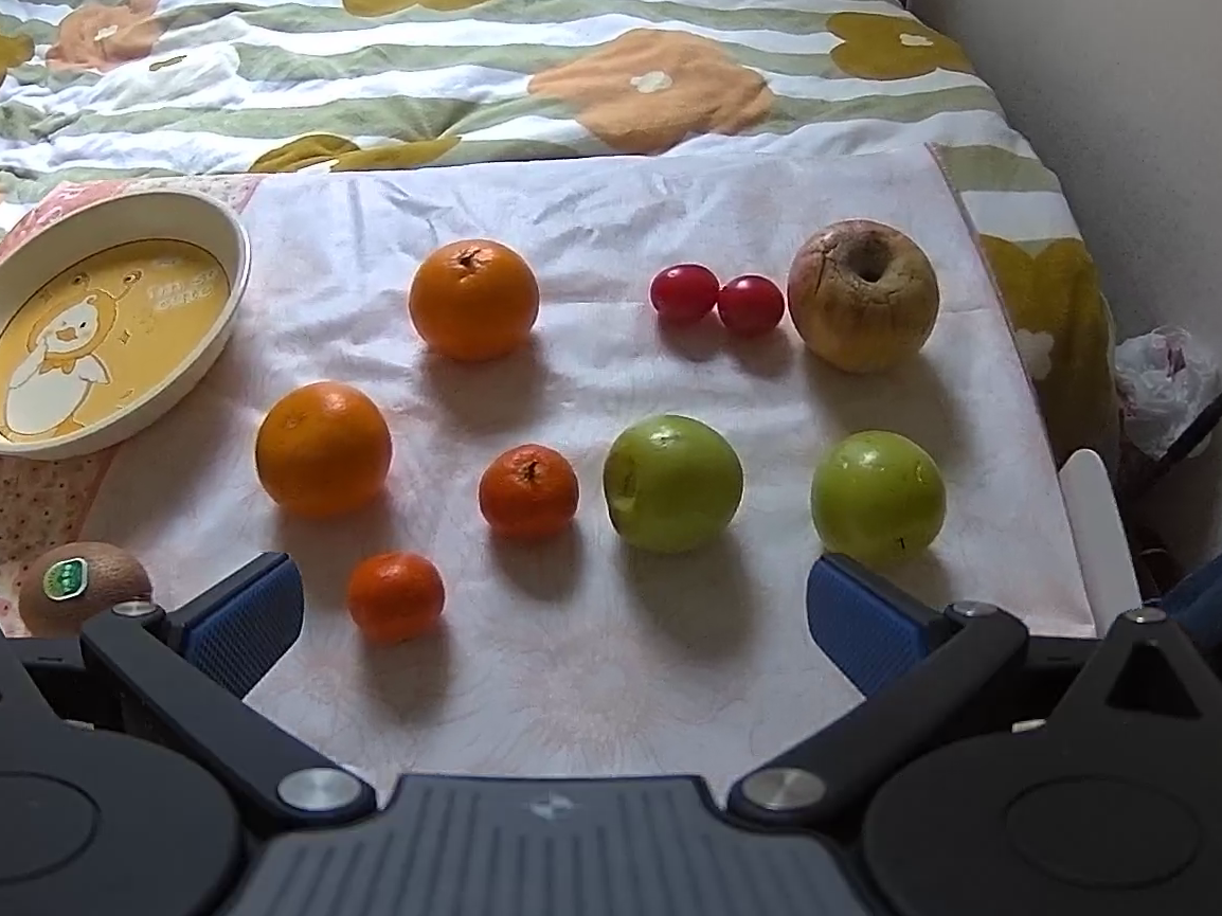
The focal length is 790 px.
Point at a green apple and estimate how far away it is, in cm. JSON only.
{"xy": [671, 474], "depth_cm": 28.2}
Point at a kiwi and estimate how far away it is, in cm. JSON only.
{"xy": [71, 580], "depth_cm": 26.1}
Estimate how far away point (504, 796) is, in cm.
5.7
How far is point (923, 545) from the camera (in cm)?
27.2
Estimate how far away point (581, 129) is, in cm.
81.3
